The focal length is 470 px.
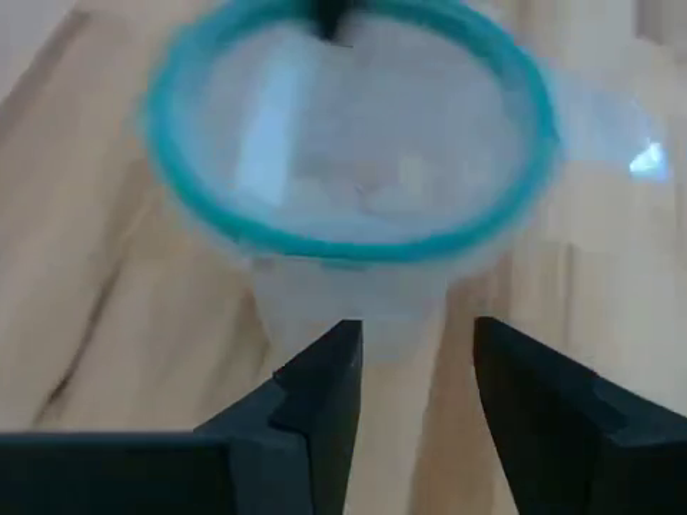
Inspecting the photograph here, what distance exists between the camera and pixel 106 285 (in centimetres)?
21.0

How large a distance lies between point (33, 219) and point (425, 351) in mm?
188

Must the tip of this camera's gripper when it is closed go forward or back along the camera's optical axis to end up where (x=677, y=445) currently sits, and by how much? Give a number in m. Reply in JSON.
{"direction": "back", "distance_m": 0.066}

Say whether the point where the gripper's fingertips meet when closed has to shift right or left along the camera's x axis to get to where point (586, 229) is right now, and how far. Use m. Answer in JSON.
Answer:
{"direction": "right", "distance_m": 0.119}

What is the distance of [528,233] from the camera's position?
0.807 ft

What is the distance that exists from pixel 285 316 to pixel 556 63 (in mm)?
242

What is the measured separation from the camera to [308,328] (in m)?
0.209

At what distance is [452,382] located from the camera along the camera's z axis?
209mm

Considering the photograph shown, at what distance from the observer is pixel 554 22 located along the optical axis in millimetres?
306

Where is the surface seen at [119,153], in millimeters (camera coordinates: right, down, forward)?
(-110, -51, 238)

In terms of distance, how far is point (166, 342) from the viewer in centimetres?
20.3

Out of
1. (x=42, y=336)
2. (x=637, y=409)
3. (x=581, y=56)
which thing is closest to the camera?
(x=637, y=409)

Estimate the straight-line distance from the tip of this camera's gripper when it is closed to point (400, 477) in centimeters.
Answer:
10.9

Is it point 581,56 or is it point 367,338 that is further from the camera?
point 581,56

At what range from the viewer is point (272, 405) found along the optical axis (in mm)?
65

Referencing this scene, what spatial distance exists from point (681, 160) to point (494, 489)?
0.788ft

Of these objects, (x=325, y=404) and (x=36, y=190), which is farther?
(x=36, y=190)

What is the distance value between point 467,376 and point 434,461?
4.0 centimetres

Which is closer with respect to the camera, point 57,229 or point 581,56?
point 57,229

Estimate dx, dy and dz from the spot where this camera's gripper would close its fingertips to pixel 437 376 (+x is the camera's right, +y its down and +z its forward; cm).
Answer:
(2.4, 3.5, 10.1)

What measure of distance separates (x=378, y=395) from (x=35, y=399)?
136 mm

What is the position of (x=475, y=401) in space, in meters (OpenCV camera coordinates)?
(0.061, 0.066, 0.206)

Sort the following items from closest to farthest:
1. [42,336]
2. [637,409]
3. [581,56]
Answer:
1. [637,409]
2. [42,336]
3. [581,56]

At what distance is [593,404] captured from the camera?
6.2 centimetres

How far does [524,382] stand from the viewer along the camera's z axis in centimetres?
7.6

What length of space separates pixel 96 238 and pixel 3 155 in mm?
63

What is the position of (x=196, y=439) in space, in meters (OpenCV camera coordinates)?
(-0.011, 0.014, 0.035)
